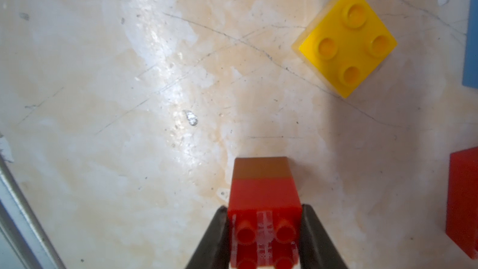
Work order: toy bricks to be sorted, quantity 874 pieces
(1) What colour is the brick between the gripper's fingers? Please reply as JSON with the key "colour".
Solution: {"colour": "red"}
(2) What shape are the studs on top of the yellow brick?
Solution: Round, like short cylinders
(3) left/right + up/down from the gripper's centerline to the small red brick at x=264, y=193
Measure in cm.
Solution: 0.0 cm to the right and 1.7 cm up.
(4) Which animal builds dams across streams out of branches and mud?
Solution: The beaver
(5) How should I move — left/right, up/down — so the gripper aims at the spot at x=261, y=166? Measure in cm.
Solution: 0.1 cm to the left and 1.1 cm up.
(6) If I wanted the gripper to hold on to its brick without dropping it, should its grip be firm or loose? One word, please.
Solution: Firm
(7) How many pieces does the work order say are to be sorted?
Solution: 874 pieces
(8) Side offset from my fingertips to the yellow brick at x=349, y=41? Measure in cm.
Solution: 3.7 cm to the right.
